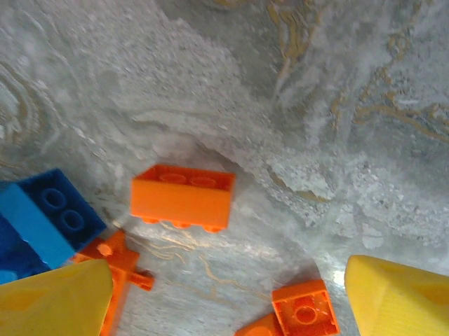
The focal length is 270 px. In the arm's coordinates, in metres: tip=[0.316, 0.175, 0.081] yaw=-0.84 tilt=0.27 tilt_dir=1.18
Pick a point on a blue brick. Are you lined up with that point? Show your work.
Blue brick: at (49, 213)
Going straight down, the gripper lands at: (241, 206)
Offset right in the picture ≈ -0.103 m
Offset up in the picture ≈ 0.002 m
Picture right, in the arm's axes = (cos(yaw), sin(yaw)) = (cos(-0.84), sin(-0.84)) = (0.667, -0.745)
Picture up, in the arm's axes = (-sin(yaw), cos(yaw)) = (0.745, 0.667)
Move = offset right * picture right + offset up * picture up = -0.103 * (0.667, -0.745) + 0.002 * (0.745, 0.667) = (-0.067, 0.078) m
New position = tip + move = (0.316, 0.175) + (-0.067, 0.078) = (0.249, 0.253) m
Distance to move = sqrt((-0.067)^2 + 0.078^2) = 0.103 m
Lined up (within 0.02 m)? 0.103 >= 0.02, so no
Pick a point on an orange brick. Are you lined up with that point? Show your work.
Orange brick: at (182, 196)
Going straight down, the gripper lands at: (241, 206)
Offset right in the picture ≈ -0.025 m
Offset up in the picture ≈ 0.016 m
Picture right, in the arm's axes = (cos(yaw), sin(yaw)) = (cos(-0.84), sin(-0.84)) = (0.667, -0.745)
Picture up, in the arm's axes = (-sin(yaw), cos(yaw)) = (0.745, 0.667)
Move = offset right * picture right + offset up * picture up = -0.025 * (0.667, -0.745) + 0.016 * (0.745, 0.667) = (-0.005, 0.029) m
New position = tip + move = (0.316, 0.175) + (-0.005, 0.029) = (0.311, 0.204) m
Distance to move = sqrt((-0.005)^2 + 0.029^2) = 0.029 m
Lined up (within 0.02 m)? 0.029 >= 0.02, so no
